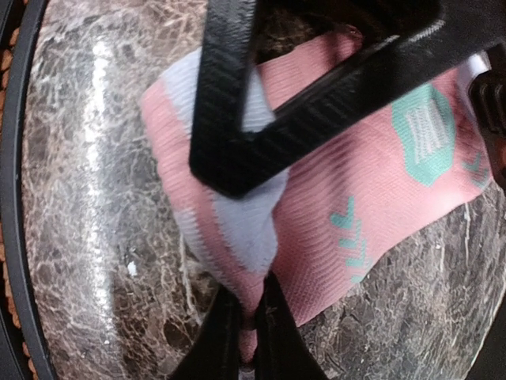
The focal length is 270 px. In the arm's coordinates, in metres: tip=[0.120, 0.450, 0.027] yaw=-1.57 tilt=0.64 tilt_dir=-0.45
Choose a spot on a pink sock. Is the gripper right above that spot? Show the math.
Pink sock: pixel (319, 225)
Going straight down, the gripper lands at: (235, 271)
Gap right in the image ~ 0.023 m
Gap up in the image ~ 0.019 m
Image right, in the arm's axes = (cos(yaw), sin(yaw)) = (cos(-1.57), sin(-1.57)) = (0.001, -1.000)
Image up, in the arm's axes = (-sin(yaw), cos(yaw)) = (1.000, 0.001)
Move = gap right * image right + gap up * image up = 0.023 * (0.001, -1.000) + 0.019 * (1.000, 0.001) = (0.019, -0.023) m
New position = tip + move = (0.120, 0.450) + (0.019, -0.023) = (0.139, 0.427) m
Length of the move = sqrt(0.019**2 + (-0.023)**2) = 0.030 m
Lined up (within 0.02 m)? 0.030 >= 0.02, so no
